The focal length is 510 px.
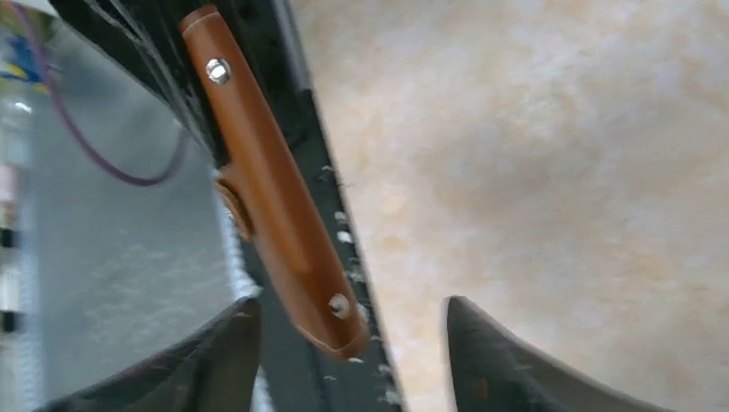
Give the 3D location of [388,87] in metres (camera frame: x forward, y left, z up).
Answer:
(0.418, -0.019, 0.095)

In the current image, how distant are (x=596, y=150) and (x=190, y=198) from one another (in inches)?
15.01

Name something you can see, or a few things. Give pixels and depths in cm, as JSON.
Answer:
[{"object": "card holder", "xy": [273, 200], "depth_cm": 14.1}]

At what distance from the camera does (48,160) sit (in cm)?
70.5

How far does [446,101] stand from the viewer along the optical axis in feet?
1.27

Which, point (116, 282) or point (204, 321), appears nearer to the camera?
point (204, 321)

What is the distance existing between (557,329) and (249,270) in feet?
0.87

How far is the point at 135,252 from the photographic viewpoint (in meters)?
0.56

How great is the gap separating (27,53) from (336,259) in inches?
28.50

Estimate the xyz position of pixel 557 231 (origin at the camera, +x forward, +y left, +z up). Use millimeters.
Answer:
(322, -122, -16)

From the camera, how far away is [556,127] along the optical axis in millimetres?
336

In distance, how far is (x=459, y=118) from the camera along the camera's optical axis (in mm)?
376

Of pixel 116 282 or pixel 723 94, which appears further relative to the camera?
pixel 116 282

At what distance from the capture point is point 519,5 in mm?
369

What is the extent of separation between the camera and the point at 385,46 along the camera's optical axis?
427 mm

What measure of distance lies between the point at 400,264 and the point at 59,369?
0.47 metres

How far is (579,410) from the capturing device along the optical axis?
7.1cm

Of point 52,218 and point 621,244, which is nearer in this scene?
point 621,244
